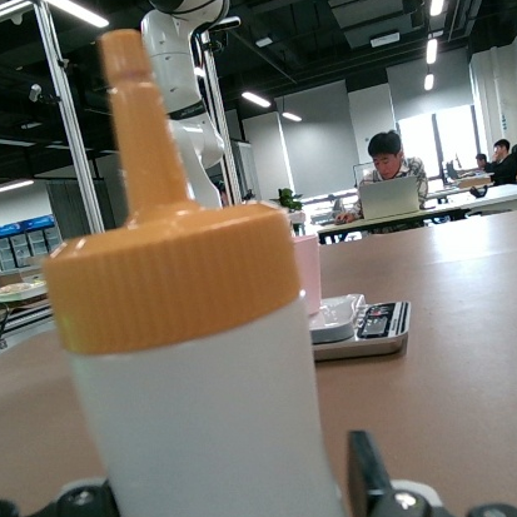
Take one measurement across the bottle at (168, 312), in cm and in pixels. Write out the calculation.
Actual span ≈ 4.8 cm
Edges: (60, 335), (300, 286)
Apparent span = √((300 − 60)² + (335 − 286)²) = 245 px
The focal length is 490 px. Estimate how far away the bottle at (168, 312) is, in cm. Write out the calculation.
Depth = focal length × actual span / apparent span = 490 × 4.8 / 245 = 9.6 cm
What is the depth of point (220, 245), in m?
0.08
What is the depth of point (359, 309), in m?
0.57
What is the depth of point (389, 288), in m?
0.77
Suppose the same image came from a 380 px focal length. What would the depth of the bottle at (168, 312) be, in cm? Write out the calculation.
Depth = focal length × actual span / apparent span = 380 × 4.8 / 245 = 7.4 cm
